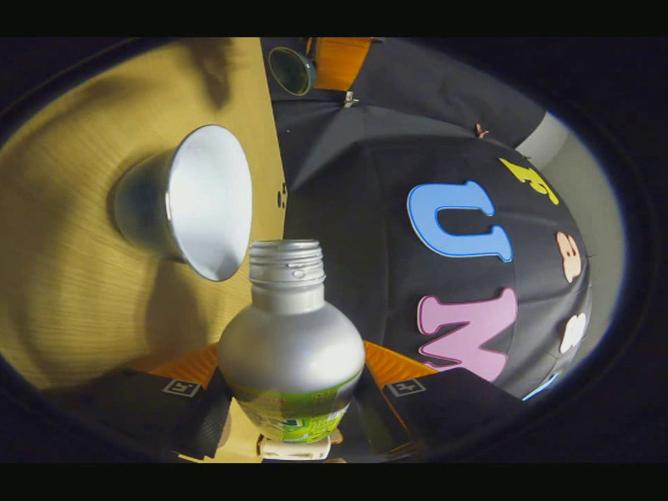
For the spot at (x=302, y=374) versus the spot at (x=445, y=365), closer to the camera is the spot at (x=302, y=374).
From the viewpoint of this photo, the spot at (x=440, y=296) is 510 mm away.
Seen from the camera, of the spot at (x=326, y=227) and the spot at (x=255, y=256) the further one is the spot at (x=326, y=227).
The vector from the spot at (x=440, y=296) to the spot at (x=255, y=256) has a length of 532 mm.
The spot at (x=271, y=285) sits 83 mm from the camera.
